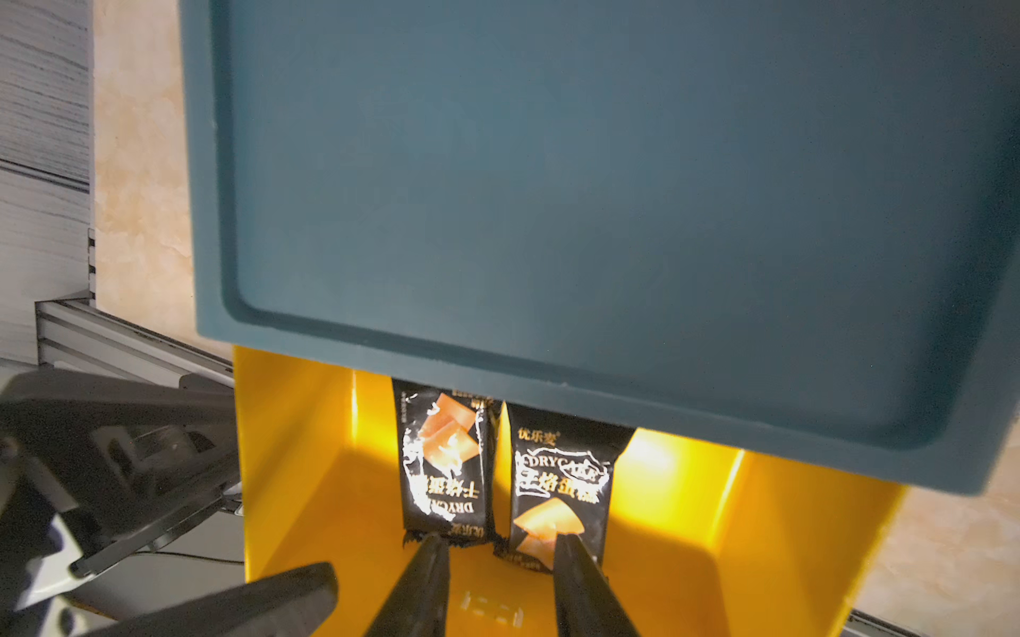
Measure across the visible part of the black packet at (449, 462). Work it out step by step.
Actual size ≈ 4.2 cm
Opposite edges: (400, 461), (493, 464)
Size in the image = sqrt((493 - 400)^2 + (464 - 461)^2) = 93 px
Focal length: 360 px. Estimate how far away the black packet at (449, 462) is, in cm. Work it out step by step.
Distance from the camera = focal length * actual size / size in the image = 360 * 4.2 / 93 = 16.3 cm
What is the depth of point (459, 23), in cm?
7.7
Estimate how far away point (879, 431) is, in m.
0.073
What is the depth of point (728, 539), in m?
0.151
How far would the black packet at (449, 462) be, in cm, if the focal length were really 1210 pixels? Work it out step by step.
Distance from the camera = focal length * actual size / size in the image = 1210 * 4.2 / 93 = 54.6 cm
